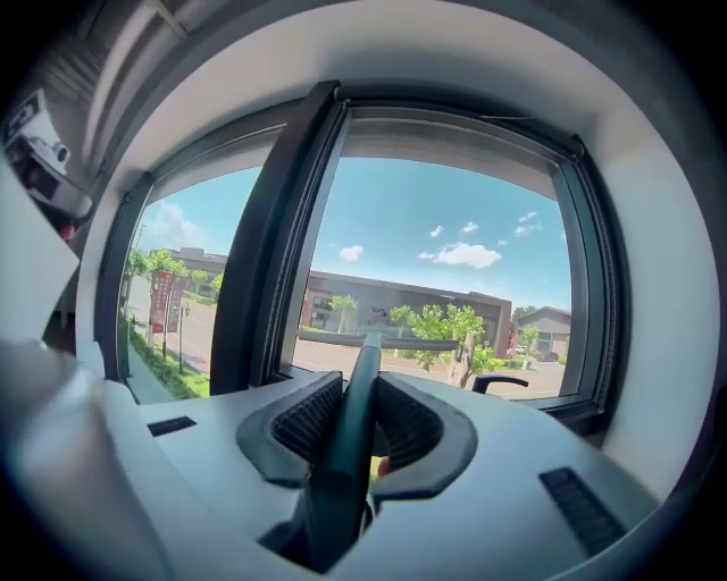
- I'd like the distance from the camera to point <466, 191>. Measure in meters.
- The depth is 0.368 m.
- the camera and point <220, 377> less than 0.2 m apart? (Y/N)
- N.
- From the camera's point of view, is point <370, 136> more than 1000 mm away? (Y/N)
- N.
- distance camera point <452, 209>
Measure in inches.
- Maybe 14.6 in.
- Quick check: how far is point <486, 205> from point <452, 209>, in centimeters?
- Approximately 10.0 cm.
